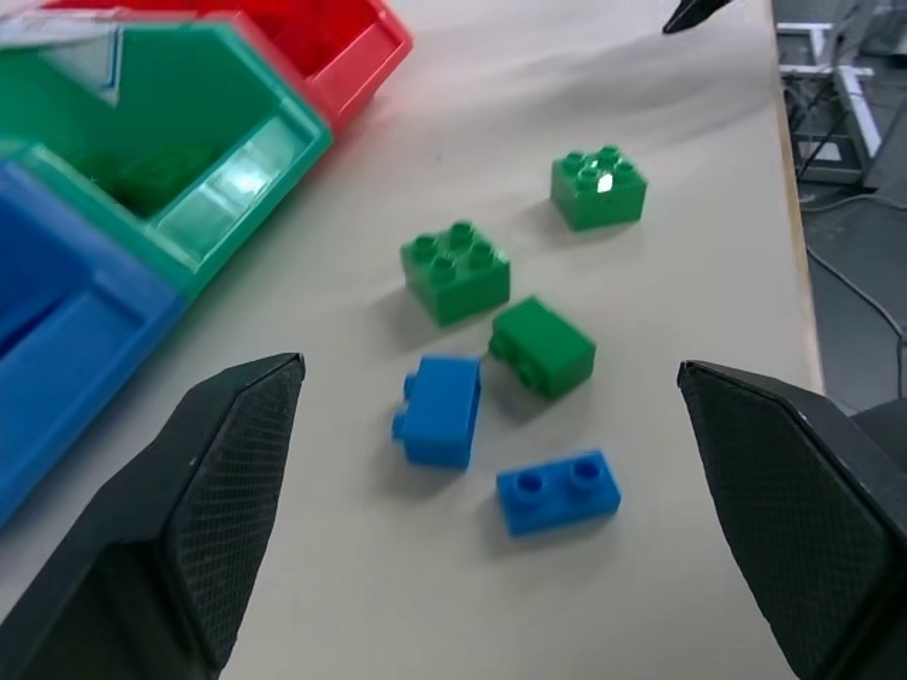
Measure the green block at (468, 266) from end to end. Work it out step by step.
True size ≈ 3.9 cm
Opposite edges: (410, 289), (502, 253)
Apparent size = √((502 - 410)² + (289 - 253)²) = 99 px
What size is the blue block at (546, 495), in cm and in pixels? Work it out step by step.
True size ≈ 3.2 cm
Opposite edges: (502, 507), (614, 479)
Apparent size = √((614 - 502)² + (507 - 479)²) = 115 px
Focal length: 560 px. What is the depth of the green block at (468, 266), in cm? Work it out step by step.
Depth = focal length × true size / apparent size = 560 × 3.9 / 99 = 22.1 cm
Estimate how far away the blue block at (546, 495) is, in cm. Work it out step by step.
Depth = focal length × true size / apparent size = 560 × 3.2 / 115 = 15.6 cm
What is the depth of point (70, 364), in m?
0.168
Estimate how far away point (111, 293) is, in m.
0.182
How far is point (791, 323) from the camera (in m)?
0.195
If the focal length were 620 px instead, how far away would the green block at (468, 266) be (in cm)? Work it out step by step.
Depth = focal length × true size / apparent size = 620 × 3.9 / 99 = 24.4 cm
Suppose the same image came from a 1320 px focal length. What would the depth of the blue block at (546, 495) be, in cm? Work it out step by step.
Depth = focal length × true size / apparent size = 1320 × 3.2 / 115 = 36.7 cm
